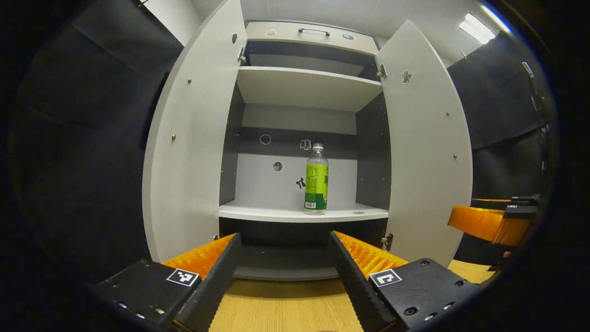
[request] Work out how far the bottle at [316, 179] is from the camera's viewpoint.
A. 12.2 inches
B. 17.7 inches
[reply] B.
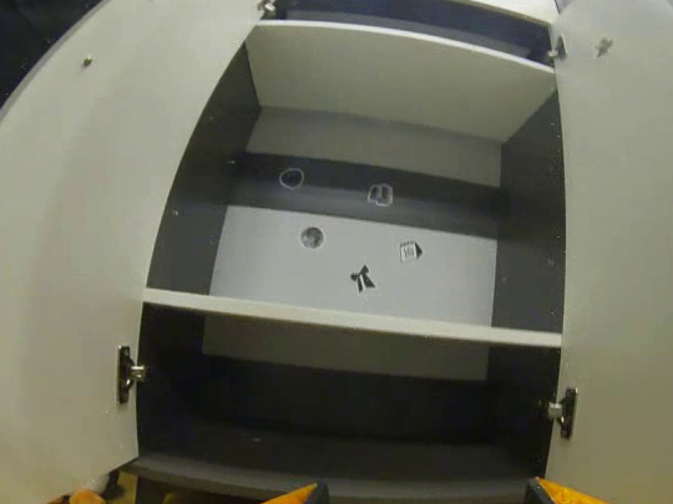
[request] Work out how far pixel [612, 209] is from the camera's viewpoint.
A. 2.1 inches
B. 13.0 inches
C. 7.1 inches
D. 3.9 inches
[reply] B.
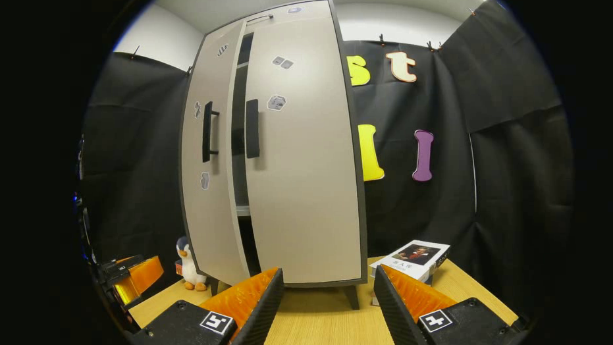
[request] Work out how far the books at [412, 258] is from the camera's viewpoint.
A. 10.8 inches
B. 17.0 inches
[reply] B.
